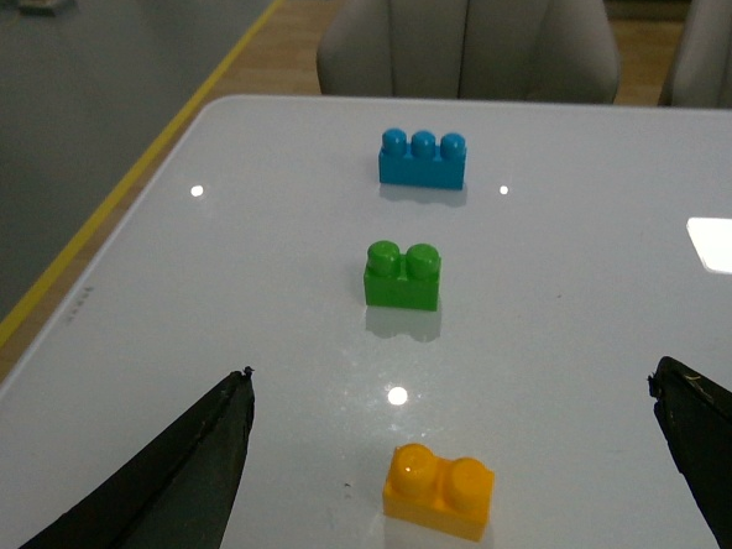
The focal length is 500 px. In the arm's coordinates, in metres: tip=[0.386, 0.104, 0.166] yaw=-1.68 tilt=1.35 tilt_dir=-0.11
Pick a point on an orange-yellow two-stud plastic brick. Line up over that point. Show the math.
Orange-yellow two-stud plastic brick: at (440, 493)
Spot straight below the gripper: below the image
Offset right in the image ≈ 0.025 m
Offset up in the image ≈ 0.061 m
Image right, in the arm's axes = (cos(yaw), sin(yaw)) = (cos(-1.68), sin(-1.68)) = (-0.109, -0.994)
Image up, in the arm's axes = (-sin(yaw), cos(yaw)) = (0.994, -0.109)
Move = offset right × image right + offset up × image up = 0.025 × (-0.109, -0.994) + 0.061 × (0.994, -0.109) = (0.058, -0.031) m
Target = tip + move = (0.386, 0.104) + (0.058, -0.031) = (0.444, 0.073) m
Length of the move = √(0.058² + (-0.031)²) = 0.066 m
Lined up before moving (within 0.02 m)? 0.066 ≥ 0.02, so no
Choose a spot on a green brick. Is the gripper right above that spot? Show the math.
Green brick: at (400, 280)
Spot straight below the gripper: below the image
Offset right in the image ≈ 0.001 m
Offset up in the image ≈ 0.240 m
Image right, in the arm's axes = (cos(yaw), sin(yaw)) = (cos(-1.68), sin(-1.68)) = (-0.109, -0.994)
Image up, in the arm's axes = (-sin(yaw), cos(yaw)) = (0.994, -0.109)
Move = offset right × image right + offset up × image up = 0.001 × (-0.109, -0.994) + 0.240 × (0.994, -0.109) = (0.238, -0.027) m
Target = tip + move = (0.386, 0.104) + (0.238, -0.027) = (0.624, 0.077) m
Length of the move = √(0.238² + (-0.027)²) = 0.240 m
Lined up (within 0.02 m)? 0.240 ≥ 0.02, so no
